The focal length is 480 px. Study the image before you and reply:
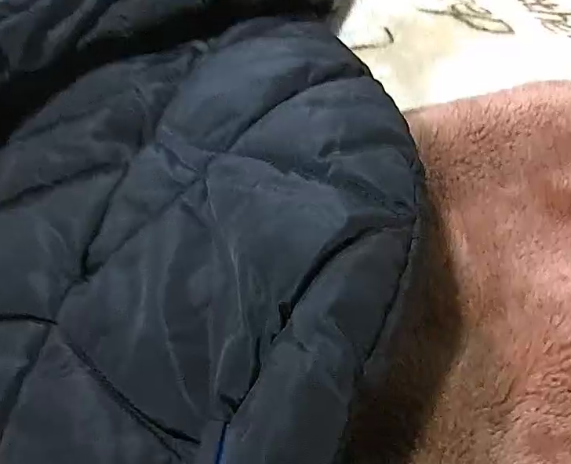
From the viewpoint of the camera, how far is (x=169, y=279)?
0.166 meters

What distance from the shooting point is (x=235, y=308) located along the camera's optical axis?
137 millimetres

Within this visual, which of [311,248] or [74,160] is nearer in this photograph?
[311,248]

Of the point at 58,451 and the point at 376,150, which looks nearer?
the point at 58,451

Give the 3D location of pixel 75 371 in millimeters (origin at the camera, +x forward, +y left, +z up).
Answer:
(155, 75, -47)

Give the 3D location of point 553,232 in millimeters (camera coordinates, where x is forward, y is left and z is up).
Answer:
(183, -112, 4)

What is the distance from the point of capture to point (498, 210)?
0.642 feet

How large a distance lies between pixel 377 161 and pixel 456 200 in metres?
0.059

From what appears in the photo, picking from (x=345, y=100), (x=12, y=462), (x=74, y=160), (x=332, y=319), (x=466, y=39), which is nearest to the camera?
(x=332, y=319)

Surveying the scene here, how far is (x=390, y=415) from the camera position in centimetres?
14.4

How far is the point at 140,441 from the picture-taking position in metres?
0.133

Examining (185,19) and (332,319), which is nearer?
(332,319)

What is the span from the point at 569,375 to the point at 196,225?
14.4 cm

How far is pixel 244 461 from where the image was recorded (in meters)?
0.092

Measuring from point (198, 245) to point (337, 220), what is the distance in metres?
0.059

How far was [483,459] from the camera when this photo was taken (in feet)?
0.424

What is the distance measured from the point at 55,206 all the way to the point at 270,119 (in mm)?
109

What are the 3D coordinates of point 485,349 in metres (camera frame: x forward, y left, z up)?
(0.156, -0.070, -0.039)

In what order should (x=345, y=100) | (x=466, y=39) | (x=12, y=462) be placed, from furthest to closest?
(x=466, y=39) > (x=345, y=100) > (x=12, y=462)

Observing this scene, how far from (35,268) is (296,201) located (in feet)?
0.397

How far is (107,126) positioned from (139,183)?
0.062m

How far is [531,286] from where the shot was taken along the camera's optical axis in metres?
0.169

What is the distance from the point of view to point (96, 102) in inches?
10.63
